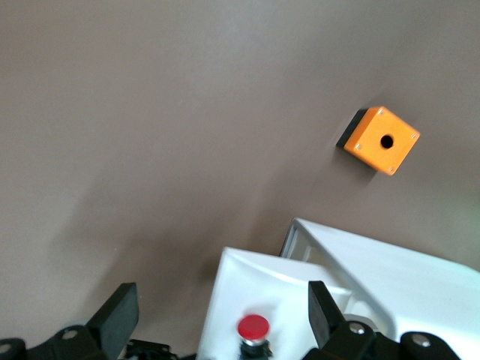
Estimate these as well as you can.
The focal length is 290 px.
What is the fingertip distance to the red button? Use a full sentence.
From the fingertips, the distance to the red button comes to 17.0 centimeters.

